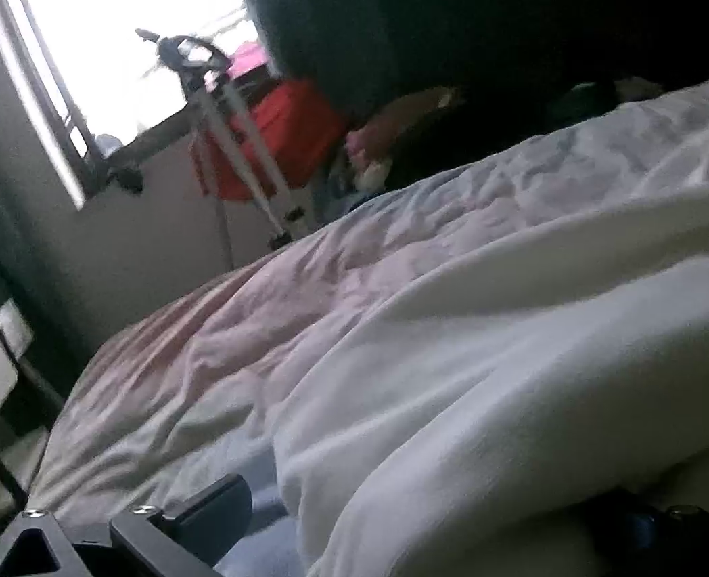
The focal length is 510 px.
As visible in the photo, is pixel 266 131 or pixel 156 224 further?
pixel 156 224

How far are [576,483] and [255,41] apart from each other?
1.73 m

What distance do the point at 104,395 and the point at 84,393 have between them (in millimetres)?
74

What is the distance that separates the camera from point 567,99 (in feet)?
3.56

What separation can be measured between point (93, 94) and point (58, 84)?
0.15 metres

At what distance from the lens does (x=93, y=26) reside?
4.977 ft

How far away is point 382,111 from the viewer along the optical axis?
1396 mm

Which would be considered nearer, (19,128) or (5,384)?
(5,384)

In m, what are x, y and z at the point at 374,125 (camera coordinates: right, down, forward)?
(0.047, -0.459, 1.367)

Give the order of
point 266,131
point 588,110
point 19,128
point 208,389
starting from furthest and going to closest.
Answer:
point 19,128 > point 266,131 > point 588,110 > point 208,389

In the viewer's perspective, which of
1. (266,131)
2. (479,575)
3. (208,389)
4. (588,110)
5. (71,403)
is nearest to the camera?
(479,575)

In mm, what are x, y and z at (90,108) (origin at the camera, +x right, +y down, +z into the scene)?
(-1008, -705, 1636)

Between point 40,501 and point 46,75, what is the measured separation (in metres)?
1.75

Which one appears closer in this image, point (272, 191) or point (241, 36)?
point (272, 191)

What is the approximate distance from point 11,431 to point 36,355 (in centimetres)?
32.2

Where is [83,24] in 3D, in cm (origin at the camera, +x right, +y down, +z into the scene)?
(-103.6, -101.8, 150.3)

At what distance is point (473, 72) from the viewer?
4.958 ft

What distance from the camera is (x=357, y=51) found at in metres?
1.45

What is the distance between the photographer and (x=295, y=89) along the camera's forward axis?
1.25 m

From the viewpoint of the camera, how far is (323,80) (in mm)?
1469

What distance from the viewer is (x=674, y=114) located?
54.3 cm

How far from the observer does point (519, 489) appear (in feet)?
0.33

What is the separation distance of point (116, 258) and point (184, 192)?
344 mm
